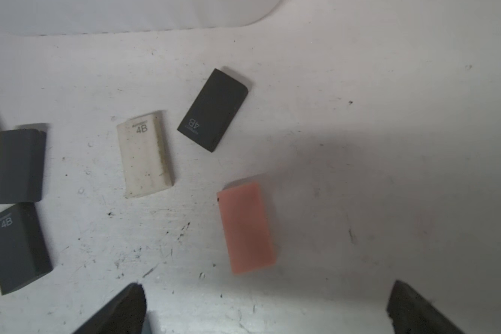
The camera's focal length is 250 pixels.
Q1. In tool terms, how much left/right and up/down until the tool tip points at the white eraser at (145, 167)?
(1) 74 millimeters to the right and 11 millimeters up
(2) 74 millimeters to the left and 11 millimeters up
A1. (2) 74 millimeters to the left and 11 millimeters up

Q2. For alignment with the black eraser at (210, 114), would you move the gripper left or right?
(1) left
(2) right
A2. (1) left

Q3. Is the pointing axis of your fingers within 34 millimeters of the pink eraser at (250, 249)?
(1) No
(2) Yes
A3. (2) Yes

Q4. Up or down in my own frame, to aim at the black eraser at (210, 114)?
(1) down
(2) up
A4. (2) up

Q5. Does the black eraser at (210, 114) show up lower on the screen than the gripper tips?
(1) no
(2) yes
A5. (1) no

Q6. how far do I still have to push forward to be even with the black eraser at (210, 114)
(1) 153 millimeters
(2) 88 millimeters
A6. (2) 88 millimeters

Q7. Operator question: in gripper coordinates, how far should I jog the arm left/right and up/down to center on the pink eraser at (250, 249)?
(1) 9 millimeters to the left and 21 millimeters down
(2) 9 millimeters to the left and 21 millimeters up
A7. (1) 9 millimeters to the left and 21 millimeters down

